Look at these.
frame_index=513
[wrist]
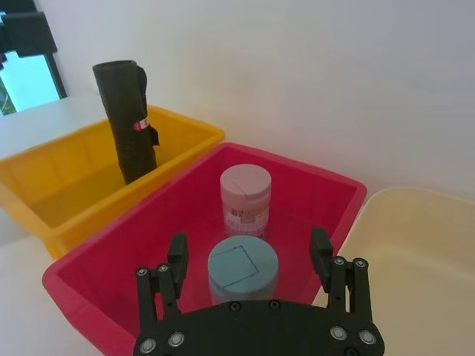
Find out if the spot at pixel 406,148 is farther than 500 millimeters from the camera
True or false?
False
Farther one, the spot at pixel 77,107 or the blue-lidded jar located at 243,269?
Farther: the spot at pixel 77,107
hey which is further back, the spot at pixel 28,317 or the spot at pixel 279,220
The spot at pixel 279,220 lies farther out.
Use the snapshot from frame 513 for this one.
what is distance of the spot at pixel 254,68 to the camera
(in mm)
I'd say 384 millimeters.
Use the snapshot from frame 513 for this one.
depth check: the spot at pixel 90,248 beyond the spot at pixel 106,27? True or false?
False
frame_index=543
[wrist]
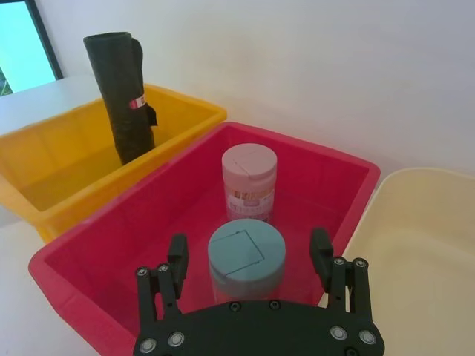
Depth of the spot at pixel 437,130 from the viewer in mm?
The spot at pixel 437,130 sits about 285 millimeters away.
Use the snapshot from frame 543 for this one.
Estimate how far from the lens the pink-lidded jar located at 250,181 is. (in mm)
Its depth is about 243 millimeters.
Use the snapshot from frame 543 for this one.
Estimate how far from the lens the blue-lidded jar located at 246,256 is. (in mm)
Looks like 175 millimeters.
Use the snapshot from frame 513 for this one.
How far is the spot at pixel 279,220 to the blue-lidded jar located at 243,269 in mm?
Around 153 millimeters, point to point.
